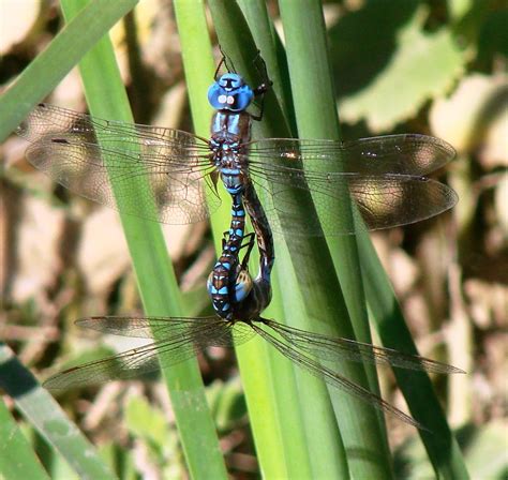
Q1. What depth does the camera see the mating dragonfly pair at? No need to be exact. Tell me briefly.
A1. Around 12 in.

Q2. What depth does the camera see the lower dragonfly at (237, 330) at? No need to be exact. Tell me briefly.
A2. Around 12 in.

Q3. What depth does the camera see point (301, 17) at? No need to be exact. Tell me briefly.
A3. Around 10 in.

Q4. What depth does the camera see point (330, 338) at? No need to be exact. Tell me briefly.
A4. Around 10 in.

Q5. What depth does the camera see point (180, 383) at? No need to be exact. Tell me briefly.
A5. Around 11 in.

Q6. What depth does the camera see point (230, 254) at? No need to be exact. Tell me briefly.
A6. Around 11 in.

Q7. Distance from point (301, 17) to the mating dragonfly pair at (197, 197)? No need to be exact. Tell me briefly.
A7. That's roughly 3 in.

